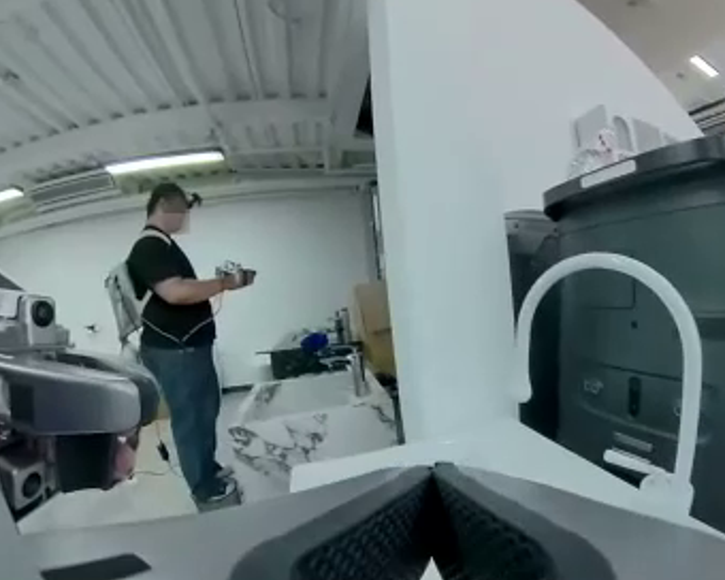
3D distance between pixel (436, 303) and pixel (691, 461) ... 51 cm
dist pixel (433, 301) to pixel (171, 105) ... 315 cm
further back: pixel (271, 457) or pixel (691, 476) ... pixel (271, 457)
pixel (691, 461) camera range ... 17 cm
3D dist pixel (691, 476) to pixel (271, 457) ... 98 cm
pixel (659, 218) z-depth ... 43 cm
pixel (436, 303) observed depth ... 64 cm
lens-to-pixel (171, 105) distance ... 257 cm
